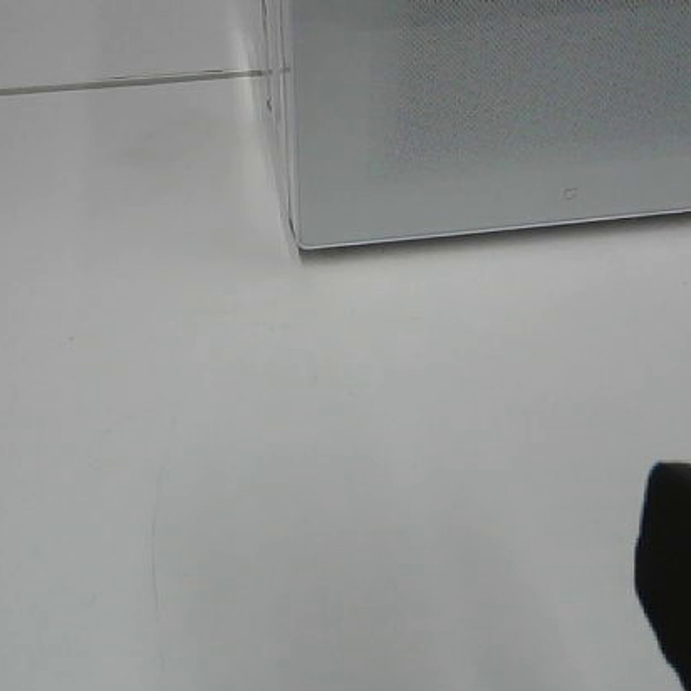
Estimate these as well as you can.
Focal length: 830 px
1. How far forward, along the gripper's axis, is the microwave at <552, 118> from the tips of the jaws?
396 millimetres.
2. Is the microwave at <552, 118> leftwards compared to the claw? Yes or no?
No.
